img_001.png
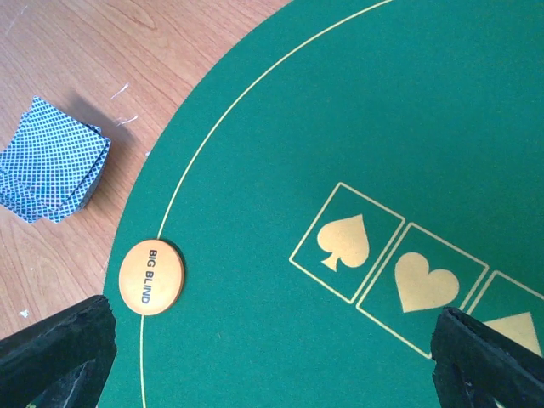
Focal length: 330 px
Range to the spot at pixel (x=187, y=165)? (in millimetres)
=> 231mm
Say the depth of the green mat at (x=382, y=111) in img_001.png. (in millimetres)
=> 197mm
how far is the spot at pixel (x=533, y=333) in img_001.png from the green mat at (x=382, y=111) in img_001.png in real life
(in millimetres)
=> 135mm
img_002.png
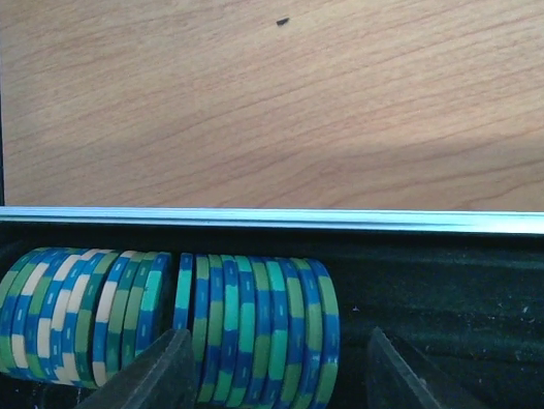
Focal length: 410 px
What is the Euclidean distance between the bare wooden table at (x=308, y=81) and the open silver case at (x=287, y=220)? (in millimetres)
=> 61mm
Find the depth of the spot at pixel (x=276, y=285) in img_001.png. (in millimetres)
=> 195mm
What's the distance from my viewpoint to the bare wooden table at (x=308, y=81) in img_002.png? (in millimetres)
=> 141mm
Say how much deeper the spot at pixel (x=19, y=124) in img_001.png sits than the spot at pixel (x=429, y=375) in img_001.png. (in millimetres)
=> 111mm
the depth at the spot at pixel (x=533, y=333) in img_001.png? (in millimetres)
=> 153mm
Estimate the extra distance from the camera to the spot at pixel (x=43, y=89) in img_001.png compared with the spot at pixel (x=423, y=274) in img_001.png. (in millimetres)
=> 125mm
